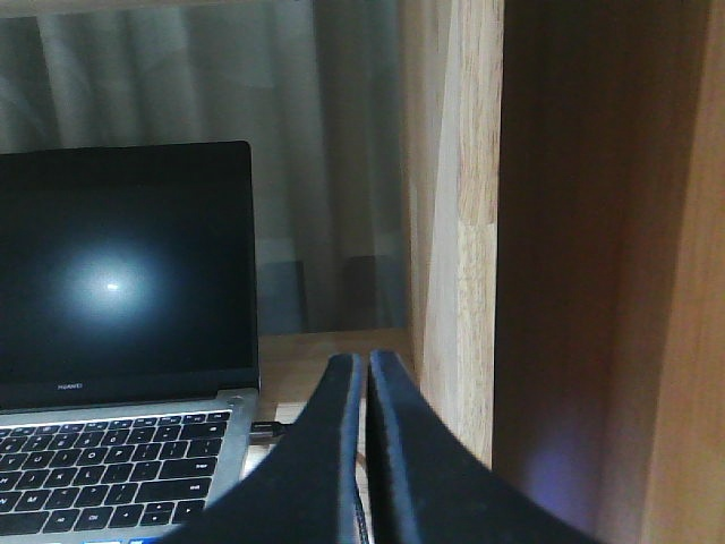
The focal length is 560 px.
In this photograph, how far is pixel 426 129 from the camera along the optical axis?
13.26 inches

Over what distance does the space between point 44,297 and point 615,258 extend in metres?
0.46

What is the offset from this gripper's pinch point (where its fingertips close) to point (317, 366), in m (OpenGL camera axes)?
(-0.040, -0.075, -0.407)

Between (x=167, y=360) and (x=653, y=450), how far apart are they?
1.222ft

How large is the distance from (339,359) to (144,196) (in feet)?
1.44

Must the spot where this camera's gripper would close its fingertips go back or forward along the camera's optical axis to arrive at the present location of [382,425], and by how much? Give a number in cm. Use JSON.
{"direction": "back", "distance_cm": 3.1}

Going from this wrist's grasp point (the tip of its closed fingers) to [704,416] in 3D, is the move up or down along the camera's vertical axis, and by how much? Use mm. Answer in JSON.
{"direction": "down", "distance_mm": 53}

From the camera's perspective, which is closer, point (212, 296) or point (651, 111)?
point (651, 111)

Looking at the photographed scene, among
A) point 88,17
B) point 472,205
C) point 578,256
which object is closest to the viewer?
point 472,205

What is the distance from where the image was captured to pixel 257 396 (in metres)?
0.47

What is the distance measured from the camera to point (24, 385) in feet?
1.59

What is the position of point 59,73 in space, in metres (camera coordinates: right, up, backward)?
(-0.327, 0.199, -0.616)

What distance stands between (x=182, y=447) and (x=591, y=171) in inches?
14.67

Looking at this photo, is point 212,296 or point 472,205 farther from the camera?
point 212,296

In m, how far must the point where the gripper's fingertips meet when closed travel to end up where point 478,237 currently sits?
0.16

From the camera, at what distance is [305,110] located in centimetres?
62.5

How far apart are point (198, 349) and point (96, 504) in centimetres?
14.8

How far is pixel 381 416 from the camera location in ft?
0.29

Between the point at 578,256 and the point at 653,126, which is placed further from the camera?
the point at 578,256

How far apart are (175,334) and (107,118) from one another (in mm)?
278

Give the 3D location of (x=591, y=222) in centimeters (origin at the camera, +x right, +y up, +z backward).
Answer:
(18.2, 2.6, -44.3)

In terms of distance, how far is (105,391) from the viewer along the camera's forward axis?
0.48 m

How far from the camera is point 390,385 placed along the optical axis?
99mm

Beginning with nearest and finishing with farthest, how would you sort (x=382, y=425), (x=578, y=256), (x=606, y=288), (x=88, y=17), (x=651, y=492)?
(x=382, y=425)
(x=651, y=492)
(x=606, y=288)
(x=578, y=256)
(x=88, y=17)

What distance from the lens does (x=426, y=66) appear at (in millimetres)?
316

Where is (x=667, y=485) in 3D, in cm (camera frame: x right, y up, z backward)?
(17.6, -13.2, -32.5)

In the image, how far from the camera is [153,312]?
490 millimetres
